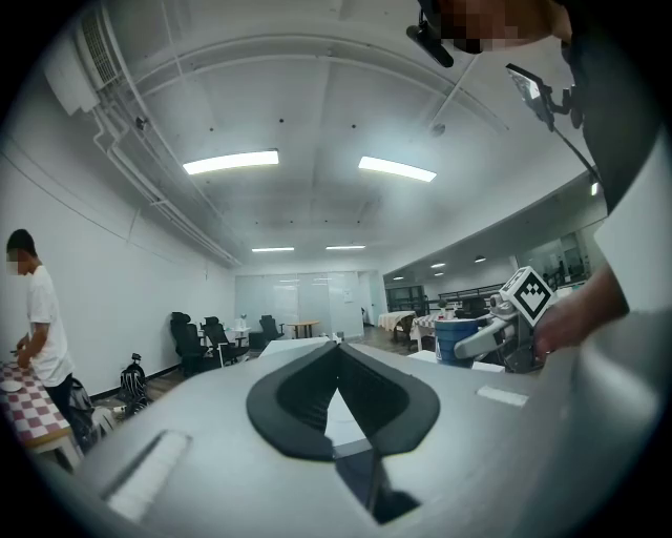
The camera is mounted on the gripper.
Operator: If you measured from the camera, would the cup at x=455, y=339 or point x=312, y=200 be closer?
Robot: The cup at x=455, y=339
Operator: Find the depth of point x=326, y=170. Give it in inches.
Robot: 117.3 inches
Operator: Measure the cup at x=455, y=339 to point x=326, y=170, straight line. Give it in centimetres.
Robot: 350.7 centimetres
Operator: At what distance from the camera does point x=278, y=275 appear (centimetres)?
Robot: 557.7 centimetres
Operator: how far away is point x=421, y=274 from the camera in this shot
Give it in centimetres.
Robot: 586.2 centimetres
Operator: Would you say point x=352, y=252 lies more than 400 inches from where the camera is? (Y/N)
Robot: N
